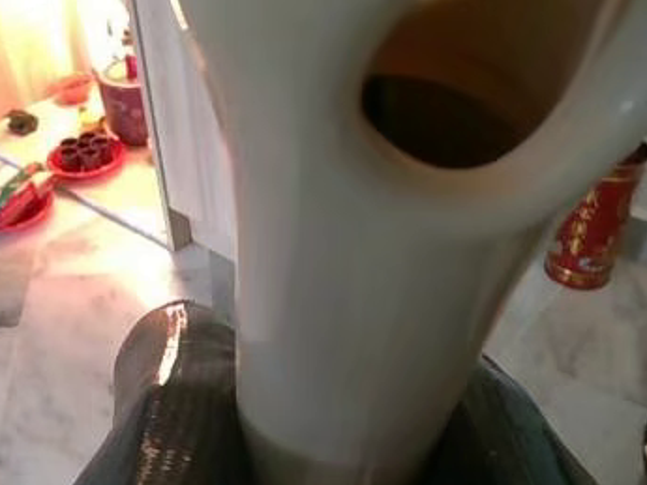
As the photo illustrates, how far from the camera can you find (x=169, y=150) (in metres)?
1.24

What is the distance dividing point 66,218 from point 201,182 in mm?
392

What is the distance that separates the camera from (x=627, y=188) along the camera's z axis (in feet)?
3.86

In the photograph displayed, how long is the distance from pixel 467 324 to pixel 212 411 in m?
0.03

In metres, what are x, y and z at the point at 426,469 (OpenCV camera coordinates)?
(0.011, 0.023, 0.078)

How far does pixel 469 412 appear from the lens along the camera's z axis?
0.08 m

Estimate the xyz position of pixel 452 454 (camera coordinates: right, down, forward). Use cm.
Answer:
(1.3, 2.1, 7.5)

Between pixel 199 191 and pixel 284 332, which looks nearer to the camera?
pixel 284 332

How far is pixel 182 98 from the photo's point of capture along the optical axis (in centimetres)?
115.0

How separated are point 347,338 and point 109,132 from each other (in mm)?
1699

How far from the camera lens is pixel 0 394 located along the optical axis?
1.11 metres

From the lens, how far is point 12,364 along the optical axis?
3.809 ft

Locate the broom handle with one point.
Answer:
(407, 143)

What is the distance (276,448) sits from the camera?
72 millimetres

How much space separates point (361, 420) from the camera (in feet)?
0.22

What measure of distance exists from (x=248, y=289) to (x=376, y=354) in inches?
0.50
